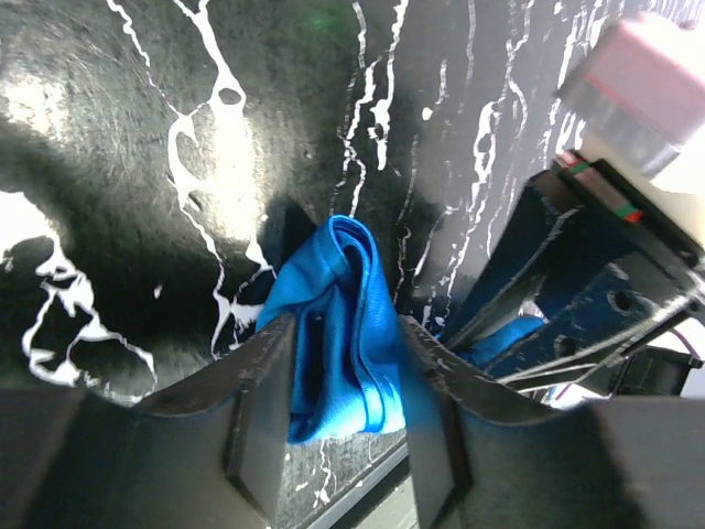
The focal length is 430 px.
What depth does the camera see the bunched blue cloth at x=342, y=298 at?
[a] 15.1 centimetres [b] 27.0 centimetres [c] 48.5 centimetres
a
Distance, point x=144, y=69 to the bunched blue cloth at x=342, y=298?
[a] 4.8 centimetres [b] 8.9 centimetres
b
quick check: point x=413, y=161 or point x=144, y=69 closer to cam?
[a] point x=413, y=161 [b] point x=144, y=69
b
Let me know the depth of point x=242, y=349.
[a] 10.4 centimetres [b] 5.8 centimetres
a
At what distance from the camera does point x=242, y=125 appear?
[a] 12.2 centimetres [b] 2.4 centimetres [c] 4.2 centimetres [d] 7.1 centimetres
a
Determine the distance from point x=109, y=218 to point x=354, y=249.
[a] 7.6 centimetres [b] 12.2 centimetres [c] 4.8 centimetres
a
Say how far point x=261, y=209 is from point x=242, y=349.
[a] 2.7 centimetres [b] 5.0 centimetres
b
